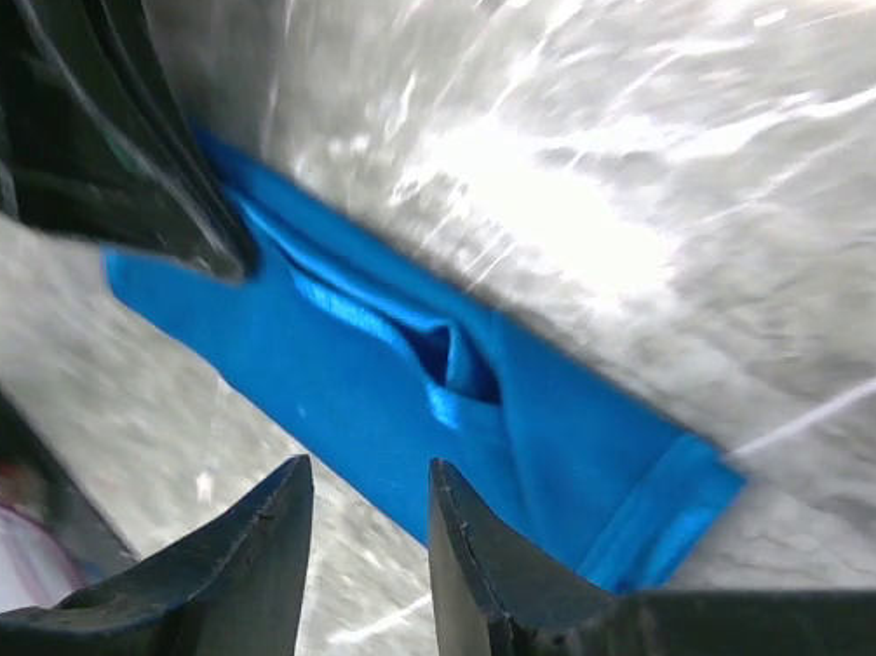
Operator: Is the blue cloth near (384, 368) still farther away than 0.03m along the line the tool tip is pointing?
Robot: yes
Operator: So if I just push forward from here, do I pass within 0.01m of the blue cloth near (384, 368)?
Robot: no
